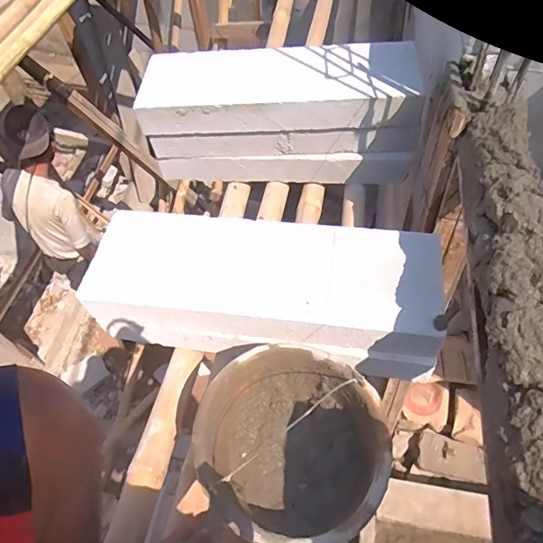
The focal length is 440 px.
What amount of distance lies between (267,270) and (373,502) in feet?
1.226

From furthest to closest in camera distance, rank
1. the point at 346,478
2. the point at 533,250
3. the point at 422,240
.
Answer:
the point at 422,240 > the point at 346,478 > the point at 533,250

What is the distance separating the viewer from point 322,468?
24.35 inches

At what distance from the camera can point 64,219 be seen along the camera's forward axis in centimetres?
212.2

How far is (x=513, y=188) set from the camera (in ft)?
1.789

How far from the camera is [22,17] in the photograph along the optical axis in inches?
68.59

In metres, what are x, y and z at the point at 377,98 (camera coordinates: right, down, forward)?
(0.204, -0.336, 0.858)

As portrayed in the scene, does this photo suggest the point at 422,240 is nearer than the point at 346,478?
No

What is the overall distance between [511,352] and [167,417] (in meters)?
0.555

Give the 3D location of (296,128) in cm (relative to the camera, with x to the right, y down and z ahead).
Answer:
(5.3, -30.0, 93.1)

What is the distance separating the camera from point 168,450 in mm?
745

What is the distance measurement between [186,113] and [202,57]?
0.538ft

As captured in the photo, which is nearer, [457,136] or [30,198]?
[457,136]

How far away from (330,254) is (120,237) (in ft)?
1.225

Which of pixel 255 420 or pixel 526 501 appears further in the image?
pixel 255 420

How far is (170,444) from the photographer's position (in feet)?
2.459

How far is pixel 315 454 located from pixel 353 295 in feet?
0.798

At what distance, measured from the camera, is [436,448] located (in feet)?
8.568

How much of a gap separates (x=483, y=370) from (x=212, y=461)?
35.1 cm

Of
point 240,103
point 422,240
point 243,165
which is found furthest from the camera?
point 243,165

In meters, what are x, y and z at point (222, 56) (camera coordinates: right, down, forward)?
(-0.109, -0.480, 0.990)

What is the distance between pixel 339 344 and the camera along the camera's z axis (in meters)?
0.721

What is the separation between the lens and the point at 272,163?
101.2 cm
